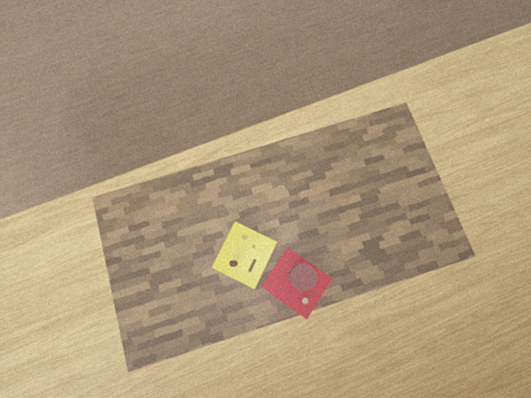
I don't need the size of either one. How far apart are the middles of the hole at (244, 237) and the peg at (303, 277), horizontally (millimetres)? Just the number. 114
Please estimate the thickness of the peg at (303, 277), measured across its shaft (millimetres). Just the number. 40
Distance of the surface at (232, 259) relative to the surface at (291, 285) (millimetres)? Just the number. 109
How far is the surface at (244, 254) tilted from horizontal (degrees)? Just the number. 0
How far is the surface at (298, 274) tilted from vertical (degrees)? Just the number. 90
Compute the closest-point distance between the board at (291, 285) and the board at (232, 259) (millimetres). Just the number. 8
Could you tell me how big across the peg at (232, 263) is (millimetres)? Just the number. 11
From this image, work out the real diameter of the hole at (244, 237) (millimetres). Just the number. 11
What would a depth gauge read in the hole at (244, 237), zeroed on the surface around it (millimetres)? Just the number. 7
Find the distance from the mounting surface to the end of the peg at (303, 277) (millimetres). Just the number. 54
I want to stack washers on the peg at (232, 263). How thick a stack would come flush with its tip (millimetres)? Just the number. 32
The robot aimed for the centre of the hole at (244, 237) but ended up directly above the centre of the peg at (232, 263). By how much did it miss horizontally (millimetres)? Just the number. 48
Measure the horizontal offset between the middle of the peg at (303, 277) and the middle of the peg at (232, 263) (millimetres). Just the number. 113
